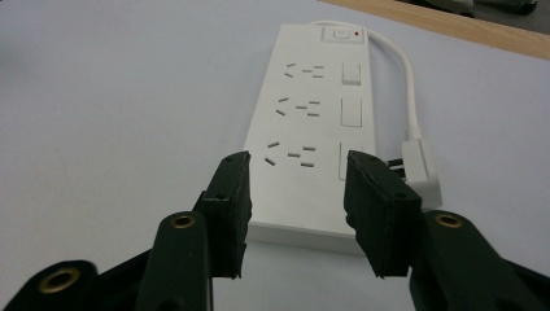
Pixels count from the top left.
please estimate depth for the surface at (129, 136) -> Approx. 233 mm.
What's the 3D distance the surface at (326, 275) to the surface at (129, 136)? -> Approx. 187 mm.
Tell me how far it is between the surface at (162, 232) and the surface at (426, 255). -> Approx. 61 mm.
Which object, the surface at (162, 232) or the surface at (56, 201), has more distance to the camera? -> The surface at (56, 201).
